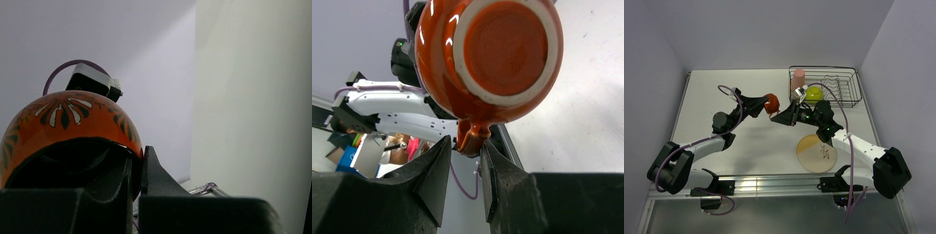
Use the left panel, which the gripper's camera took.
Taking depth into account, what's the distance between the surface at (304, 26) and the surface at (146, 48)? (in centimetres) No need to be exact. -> Approximately 94 centimetres.
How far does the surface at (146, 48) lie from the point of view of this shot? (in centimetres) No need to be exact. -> It's roughly 80 centimetres from the lens.
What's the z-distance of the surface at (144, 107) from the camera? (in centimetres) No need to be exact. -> Estimated at 85 centimetres.
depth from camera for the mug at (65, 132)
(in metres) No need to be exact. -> It's roughly 0.10 metres from the lens.
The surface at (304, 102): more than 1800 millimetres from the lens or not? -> no
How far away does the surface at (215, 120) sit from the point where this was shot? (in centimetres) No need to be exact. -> Roughly 107 centimetres from the viewpoint.
